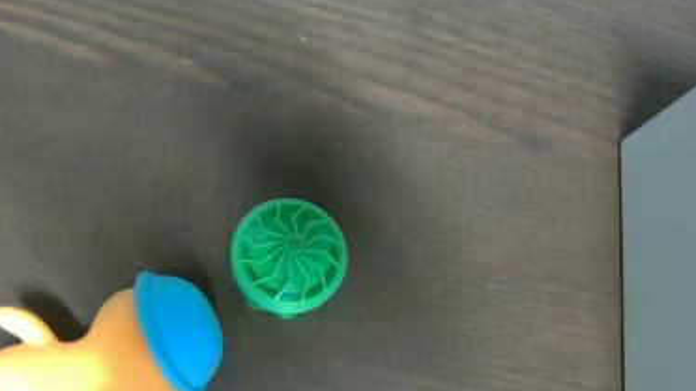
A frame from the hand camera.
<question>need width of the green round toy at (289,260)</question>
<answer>5 cm</answer>
